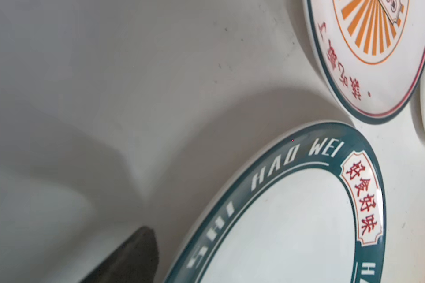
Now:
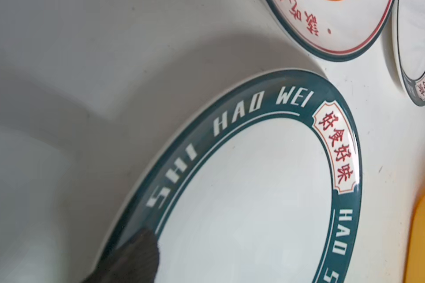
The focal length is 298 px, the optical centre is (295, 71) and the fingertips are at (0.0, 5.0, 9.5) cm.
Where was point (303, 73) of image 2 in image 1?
[336, 125]
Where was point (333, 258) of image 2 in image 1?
out of view
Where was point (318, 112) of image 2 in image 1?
[346, 162]
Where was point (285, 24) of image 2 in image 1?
[338, 93]
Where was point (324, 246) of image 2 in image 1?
out of view
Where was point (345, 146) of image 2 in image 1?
[370, 195]
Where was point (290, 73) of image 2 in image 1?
[324, 126]
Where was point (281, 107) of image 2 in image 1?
[313, 158]
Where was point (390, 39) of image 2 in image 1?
[418, 96]
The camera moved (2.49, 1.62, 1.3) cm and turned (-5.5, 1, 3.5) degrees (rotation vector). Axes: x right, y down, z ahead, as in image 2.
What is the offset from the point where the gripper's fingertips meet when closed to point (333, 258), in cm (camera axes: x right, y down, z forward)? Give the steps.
In image 1: out of view, so can't triangulate
Depth: about 21.8 cm
Right of the camera: about 2.7 cm
Down from the camera: about 12.9 cm
From the fingertips = (right, down, depth) - fingertips = (2.7, 12.9, 21.8) - (0.0, 5.0, 9.5) = (2.7, 7.9, 12.3) cm
Is that point where the fingertips would close? no
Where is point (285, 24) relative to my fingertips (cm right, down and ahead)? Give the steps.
In image 1: (338, 93)
Lens distortion: small
With the camera's turn undone = (338, 93) rotated by (5.5, -1, -3.5) degrees = (333, 62)
Parallax in x = 333 - 285 = 48 px
Pixels from centre = 333 - 295 = 38 px
Depth = (focal length * move right - pixels from centre * move ahead) / parallax = (298 * 2.49 - 38 * 1.3) / 48 = (742.02 - 49.4) / 48 = 692.62 / 48 = 14.4 cm
Right of the camera: about -0.5 cm
Down from the camera: about -2.1 cm
From the fingertips = (right, down, depth) - fingertips = (-0.5, -2.1, 14.4) - (0.0, 5.0, 9.5) = (-0.5, -7.1, 4.9) cm
Is that point where the fingertips would close? no
